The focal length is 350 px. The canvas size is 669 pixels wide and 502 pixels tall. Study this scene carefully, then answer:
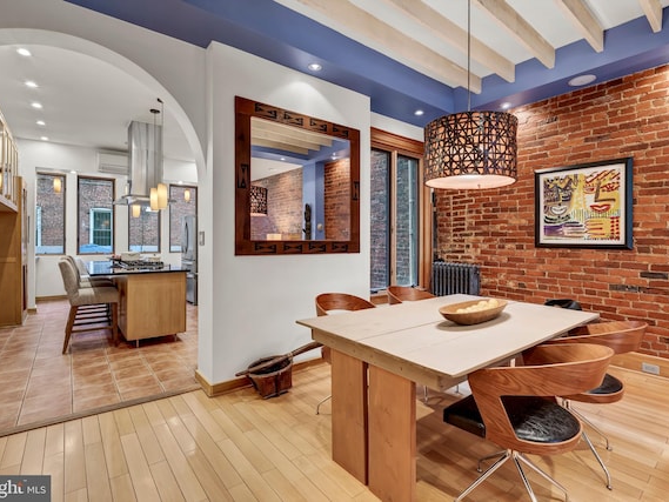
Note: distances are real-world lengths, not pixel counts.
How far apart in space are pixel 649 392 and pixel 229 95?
4.21m

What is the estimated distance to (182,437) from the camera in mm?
2221

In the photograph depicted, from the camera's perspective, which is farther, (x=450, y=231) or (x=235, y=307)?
(x=450, y=231)

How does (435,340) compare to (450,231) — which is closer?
(435,340)

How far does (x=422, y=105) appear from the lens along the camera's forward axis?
392 cm

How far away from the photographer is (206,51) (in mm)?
2876

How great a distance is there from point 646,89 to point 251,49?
356cm

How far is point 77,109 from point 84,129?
101 cm

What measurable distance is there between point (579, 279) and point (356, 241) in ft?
7.76

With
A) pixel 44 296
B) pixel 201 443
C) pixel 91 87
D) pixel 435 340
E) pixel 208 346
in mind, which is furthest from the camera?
pixel 44 296

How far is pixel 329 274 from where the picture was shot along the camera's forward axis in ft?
11.7

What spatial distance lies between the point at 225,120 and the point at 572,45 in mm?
3269

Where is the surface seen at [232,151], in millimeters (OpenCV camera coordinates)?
(-829, -815, 2864)

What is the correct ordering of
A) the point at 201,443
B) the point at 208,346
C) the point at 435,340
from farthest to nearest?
the point at 208,346
the point at 201,443
the point at 435,340

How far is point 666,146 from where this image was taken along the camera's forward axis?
3.00 metres

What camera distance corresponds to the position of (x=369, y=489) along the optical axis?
1.72 meters

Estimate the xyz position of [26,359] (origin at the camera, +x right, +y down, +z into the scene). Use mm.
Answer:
(-3109, 1094, 3623)

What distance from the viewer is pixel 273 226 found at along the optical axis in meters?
5.41

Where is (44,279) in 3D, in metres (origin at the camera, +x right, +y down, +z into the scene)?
(-5.55, 0.54, 6.85)

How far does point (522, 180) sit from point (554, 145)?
0.47 m

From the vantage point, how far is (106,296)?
401cm

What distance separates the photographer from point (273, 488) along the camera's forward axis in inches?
69.4

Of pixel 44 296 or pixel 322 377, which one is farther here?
pixel 44 296
